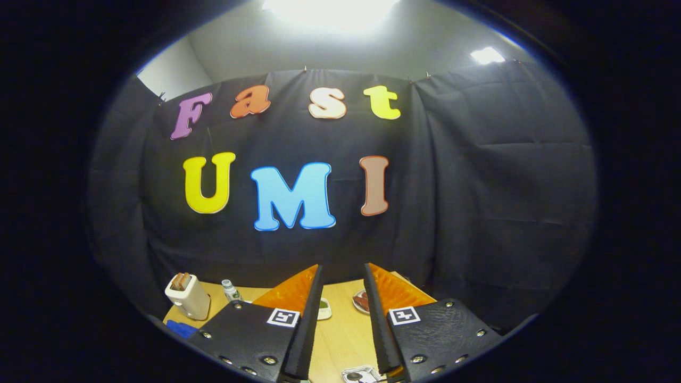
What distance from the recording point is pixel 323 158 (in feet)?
2.438

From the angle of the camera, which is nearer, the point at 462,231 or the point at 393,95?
the point at 462,231

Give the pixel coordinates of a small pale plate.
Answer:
(367,369)

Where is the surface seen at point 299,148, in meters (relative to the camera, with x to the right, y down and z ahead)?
(-0.193, -0.250, 0.712)

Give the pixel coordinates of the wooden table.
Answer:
[340, 330]

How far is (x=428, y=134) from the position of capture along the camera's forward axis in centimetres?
82.3

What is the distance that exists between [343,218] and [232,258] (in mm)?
580

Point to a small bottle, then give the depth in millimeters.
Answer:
(230, 290), 427 millimeters

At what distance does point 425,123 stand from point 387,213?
0.625 m

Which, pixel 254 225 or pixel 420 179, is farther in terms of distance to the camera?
pixel 420 179

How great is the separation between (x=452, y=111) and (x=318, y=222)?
93.7 cm

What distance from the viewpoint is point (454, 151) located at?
2.359 ft

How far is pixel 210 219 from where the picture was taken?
610 millimetres

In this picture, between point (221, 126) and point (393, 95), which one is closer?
point (221, 126)

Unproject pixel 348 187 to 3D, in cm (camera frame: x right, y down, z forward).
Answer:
(2.0, -5.6, 78.2)

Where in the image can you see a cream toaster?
(188, 296)

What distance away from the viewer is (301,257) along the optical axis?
73.8 cm

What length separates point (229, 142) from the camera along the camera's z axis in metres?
0.620

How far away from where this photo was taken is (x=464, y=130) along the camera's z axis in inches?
25.31

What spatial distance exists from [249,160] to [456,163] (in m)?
0.960

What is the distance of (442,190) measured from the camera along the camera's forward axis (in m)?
0.804
